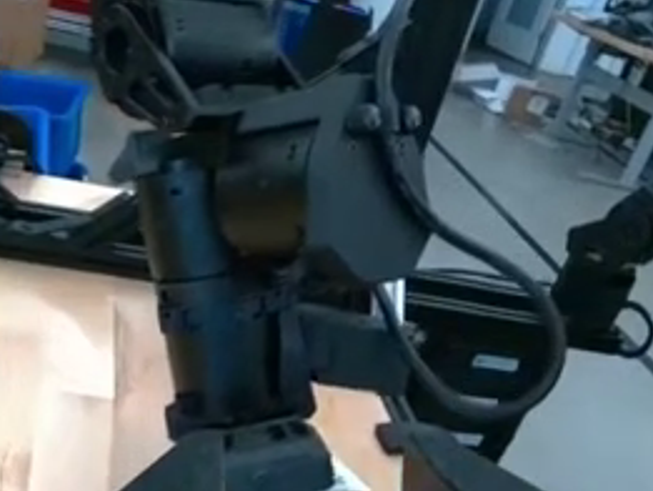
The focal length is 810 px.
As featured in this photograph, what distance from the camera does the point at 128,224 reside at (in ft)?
2.114

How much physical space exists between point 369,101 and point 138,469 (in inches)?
9.99

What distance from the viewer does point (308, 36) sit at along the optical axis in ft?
12.745

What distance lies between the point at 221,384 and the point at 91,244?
1.079 ft

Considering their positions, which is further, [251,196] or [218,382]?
[218,382]

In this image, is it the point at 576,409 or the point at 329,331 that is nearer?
the point at 329,331

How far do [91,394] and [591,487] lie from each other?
1970 mm

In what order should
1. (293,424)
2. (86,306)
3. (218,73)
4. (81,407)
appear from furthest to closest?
(86,306)
(81,407)
(218,73)
(293,424)

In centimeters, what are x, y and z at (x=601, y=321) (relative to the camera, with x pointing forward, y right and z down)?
(78.1, 25.4, 7.3)

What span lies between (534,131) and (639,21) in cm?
91.4

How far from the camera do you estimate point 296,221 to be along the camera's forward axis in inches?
11.70

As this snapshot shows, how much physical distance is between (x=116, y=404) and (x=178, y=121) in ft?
0.773

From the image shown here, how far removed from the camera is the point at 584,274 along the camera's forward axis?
77.1cm

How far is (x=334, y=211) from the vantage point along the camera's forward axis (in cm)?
29.8

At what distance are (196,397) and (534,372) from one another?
0.495 m

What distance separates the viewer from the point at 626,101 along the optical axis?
16.663 ft

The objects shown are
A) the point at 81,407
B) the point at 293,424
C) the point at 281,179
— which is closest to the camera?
the point at 281,179

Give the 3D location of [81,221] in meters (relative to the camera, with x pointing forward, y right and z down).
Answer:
(0.647, -0.200, -0.019)

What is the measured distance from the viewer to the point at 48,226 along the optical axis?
2.069 feet

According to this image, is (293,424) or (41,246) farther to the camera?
(41,246)

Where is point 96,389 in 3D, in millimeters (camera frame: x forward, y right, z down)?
(497, -147, 91)

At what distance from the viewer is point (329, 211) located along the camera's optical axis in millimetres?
297

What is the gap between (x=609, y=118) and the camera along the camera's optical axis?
518.2cm
